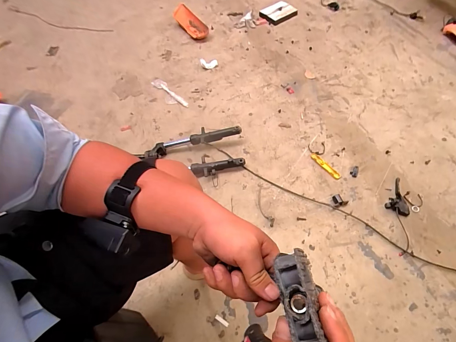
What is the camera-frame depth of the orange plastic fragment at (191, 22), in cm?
145.2
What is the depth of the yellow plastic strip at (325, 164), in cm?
103.2
